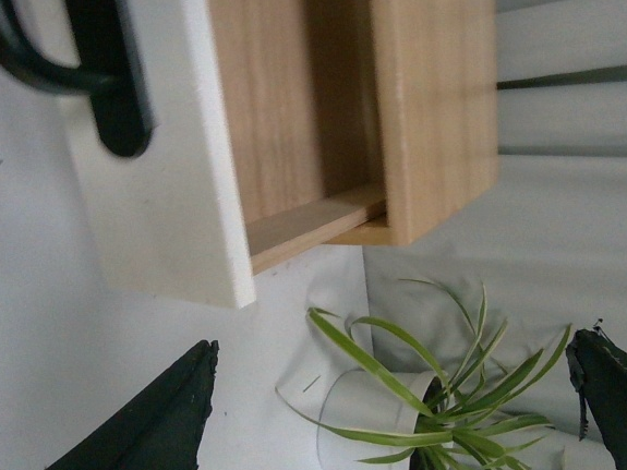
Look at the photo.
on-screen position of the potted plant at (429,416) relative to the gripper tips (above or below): below
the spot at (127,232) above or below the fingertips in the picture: above
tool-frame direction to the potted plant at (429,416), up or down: down
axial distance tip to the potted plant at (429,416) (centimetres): 25
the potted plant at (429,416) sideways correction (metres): right 0.09
